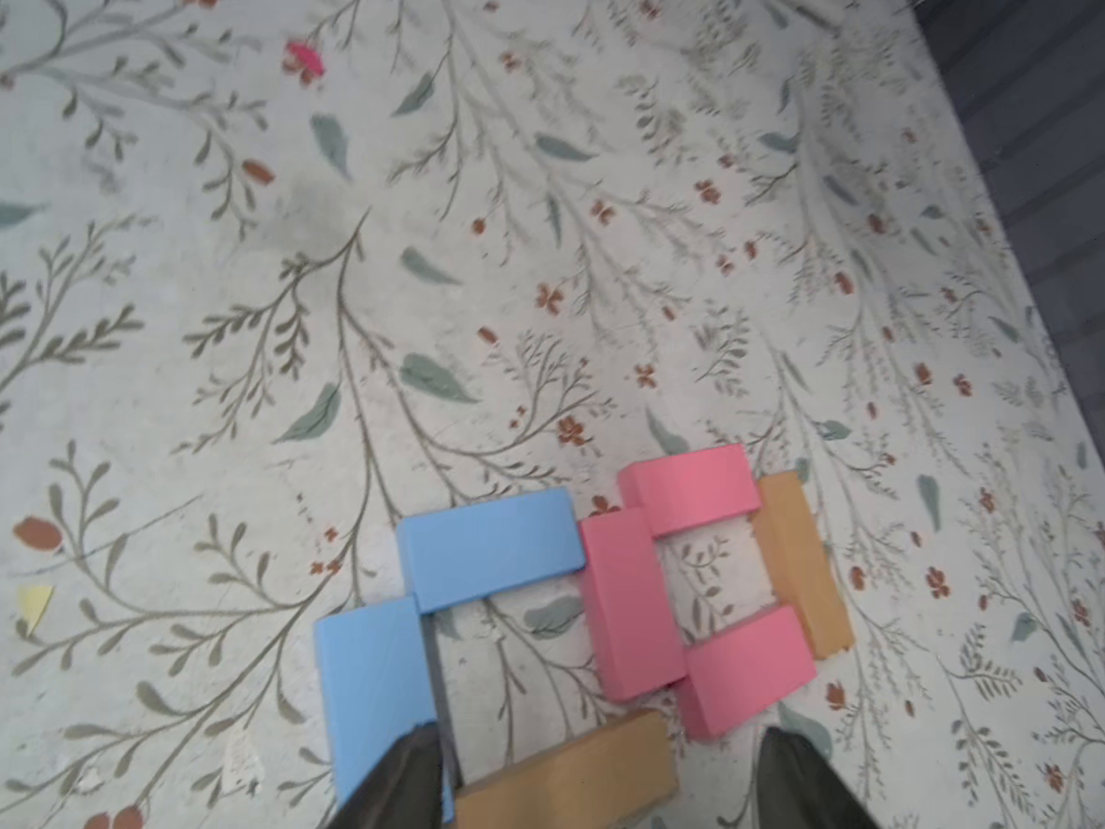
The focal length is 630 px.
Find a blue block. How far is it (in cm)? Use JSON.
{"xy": [478, 550], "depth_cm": 21.1}
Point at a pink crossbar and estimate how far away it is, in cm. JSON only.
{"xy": [751, 663], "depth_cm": 24.8}
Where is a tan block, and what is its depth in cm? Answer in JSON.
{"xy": [595, 779], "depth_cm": 20.5}
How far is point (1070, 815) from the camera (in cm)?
32.6
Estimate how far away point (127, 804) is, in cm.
15.9
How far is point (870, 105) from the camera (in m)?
0.501
